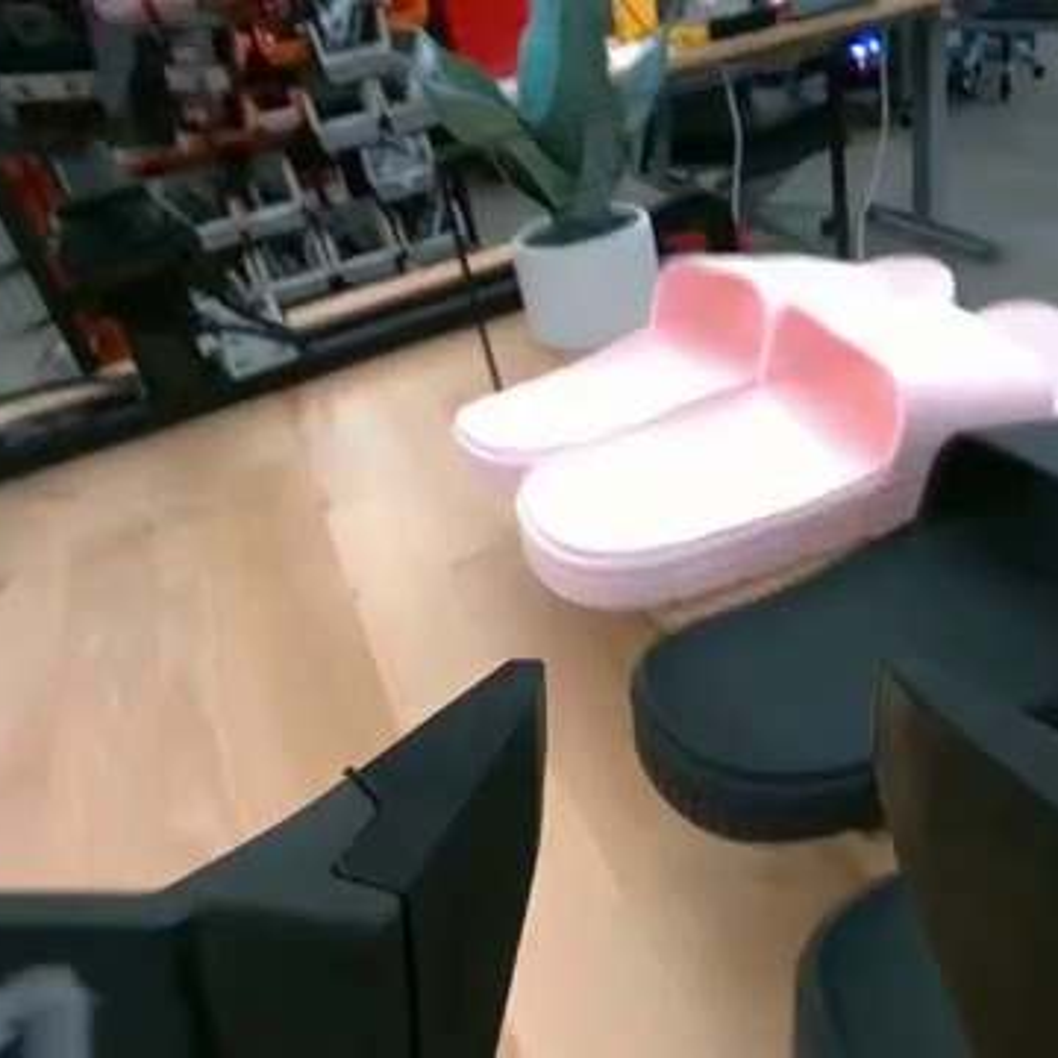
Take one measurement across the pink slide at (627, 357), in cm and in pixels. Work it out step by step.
Real size ≈ 19.1 cm
Opposite edges: (458, 431), (849, 263)
Apparent size = √((849 − 458)² + (431 − 263)²) = 426 px
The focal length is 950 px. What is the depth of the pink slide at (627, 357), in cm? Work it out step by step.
Depth = focal length × real size ÷ apparent size = 950 × 19.1 ÷ 426 = 42.6 cm
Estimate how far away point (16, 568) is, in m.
0.552
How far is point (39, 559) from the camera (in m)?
0.553
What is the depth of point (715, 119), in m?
2.737
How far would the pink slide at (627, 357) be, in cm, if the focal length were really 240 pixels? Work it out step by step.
Depth = focal length × real size ÷ apparent size = 240 × 19.1 ÷ 426 = 10.8 cm
